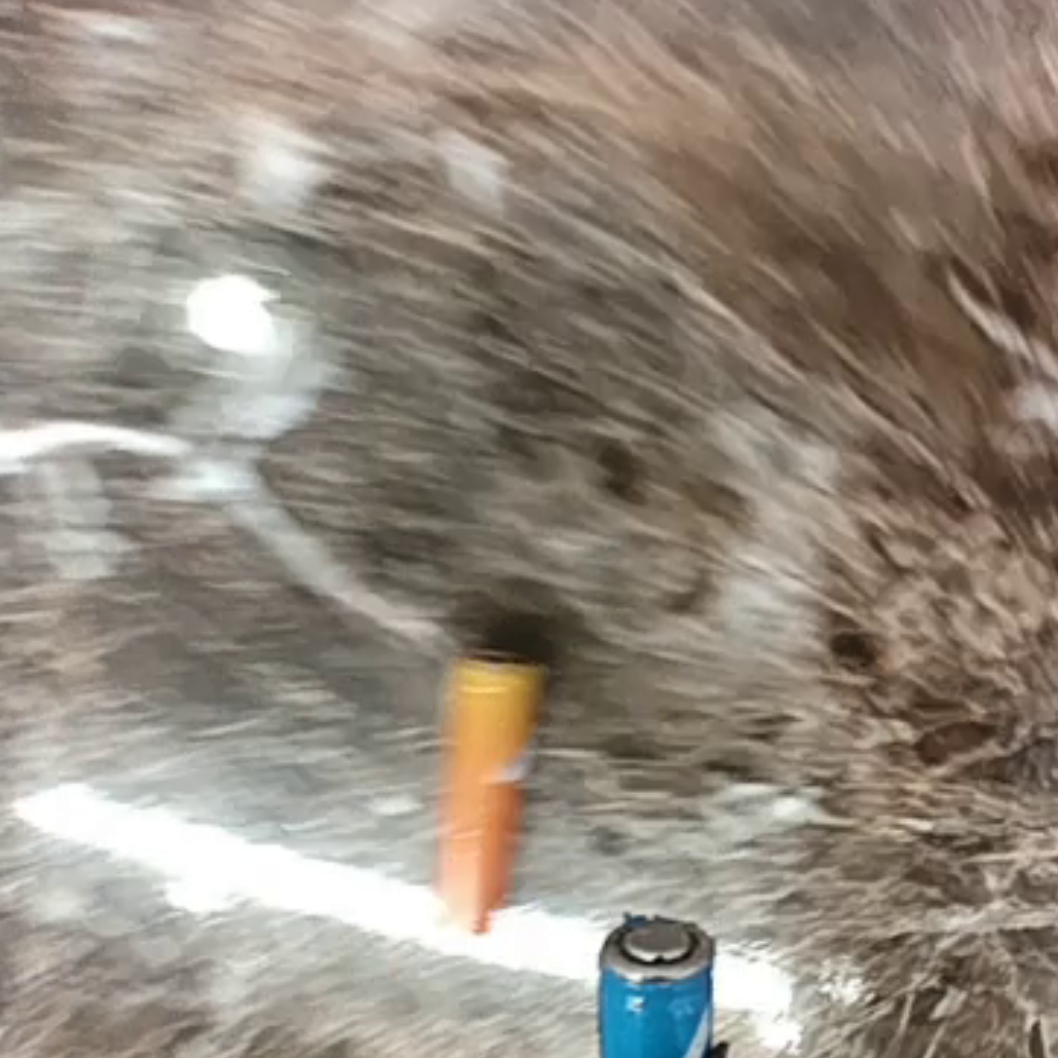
Pulled directly away from the camera, would the orange-red battery at 492,699 lead the way ahead of the blue battery at 656,963?
Yes.
Looking from the bottom of the picture upward, is the orange-red battery at 492,699 seen earlier than the blue battery at 656,963?
No.
Suppose a calibration error shifted a marker from the blue battery at 656,963 to the orange-red battery at 492,699. In which direction is the shift, left or right?
Left.
For an observer way out past the blue battery at 656,963 and the orange-red battery at 492,699, facing the camera, which would be the foreground object, the blue battery at 656,963 or the orange-red battery at 492,699?
The orange-red battery.
If a tool must reach the blue battery at 656,963 from the side not facing the orange-red battery at 492,699, is that left or right, from the camera's view?
Right.
